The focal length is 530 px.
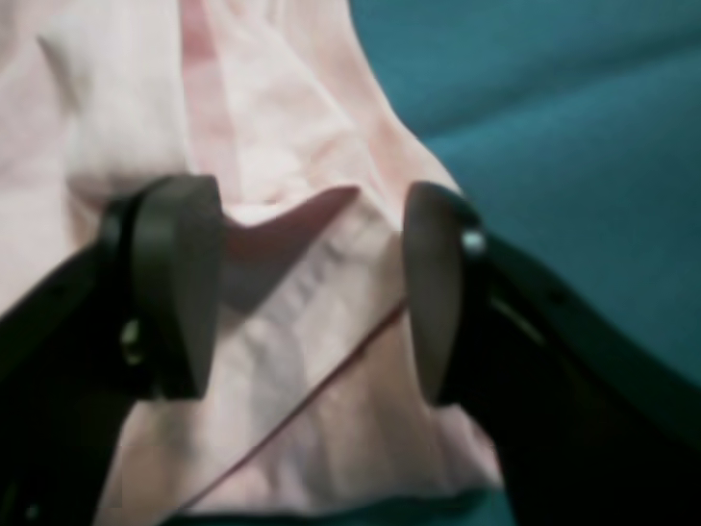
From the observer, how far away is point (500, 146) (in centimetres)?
14.9

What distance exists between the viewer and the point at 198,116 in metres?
0.16

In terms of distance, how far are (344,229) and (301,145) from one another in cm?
2.9

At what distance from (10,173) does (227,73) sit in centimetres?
9.0

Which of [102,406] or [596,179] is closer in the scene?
[102,406]

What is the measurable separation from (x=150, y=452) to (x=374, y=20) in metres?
0.15

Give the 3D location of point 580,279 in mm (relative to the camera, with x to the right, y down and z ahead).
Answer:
(59, 4, 142)

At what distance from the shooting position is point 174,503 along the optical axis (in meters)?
0.15

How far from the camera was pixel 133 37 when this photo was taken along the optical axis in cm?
15.1

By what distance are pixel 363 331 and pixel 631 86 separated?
0.313 ft

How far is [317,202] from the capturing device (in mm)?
147

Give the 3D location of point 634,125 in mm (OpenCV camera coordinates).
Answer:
(73, -36, 141)

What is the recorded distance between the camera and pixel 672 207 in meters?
0.14

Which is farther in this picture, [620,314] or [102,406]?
[620,314]

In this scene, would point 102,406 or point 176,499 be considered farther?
point 176,499

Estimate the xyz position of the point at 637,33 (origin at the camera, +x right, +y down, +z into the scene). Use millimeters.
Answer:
(75, -61, 143)

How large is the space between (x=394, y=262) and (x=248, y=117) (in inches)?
2.52

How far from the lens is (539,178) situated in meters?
0.15

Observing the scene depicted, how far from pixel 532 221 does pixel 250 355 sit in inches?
3.41

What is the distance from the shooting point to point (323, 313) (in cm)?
14.9

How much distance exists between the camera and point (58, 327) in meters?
0.07
